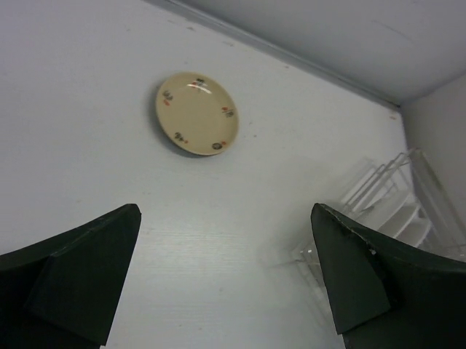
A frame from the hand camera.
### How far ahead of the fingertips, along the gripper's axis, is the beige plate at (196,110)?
31.3 cm

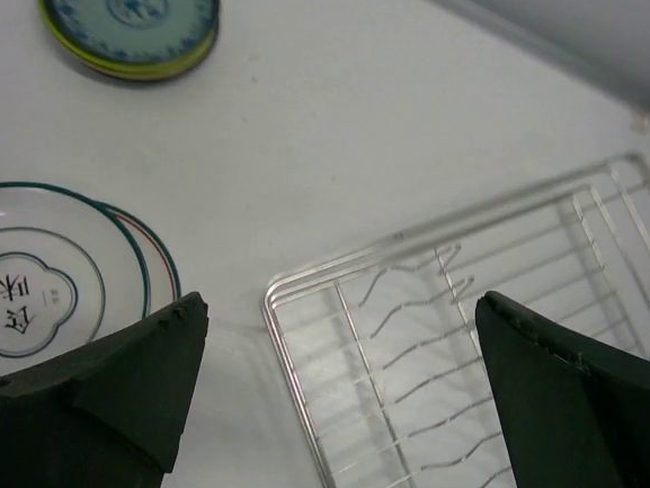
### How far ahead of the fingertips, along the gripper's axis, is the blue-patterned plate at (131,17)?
33.5 cm

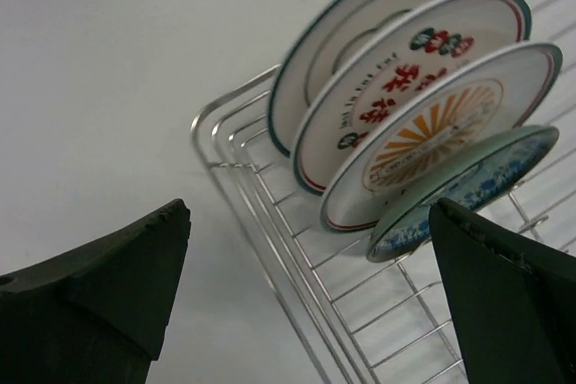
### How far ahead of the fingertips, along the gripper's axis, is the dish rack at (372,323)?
2.5 cm

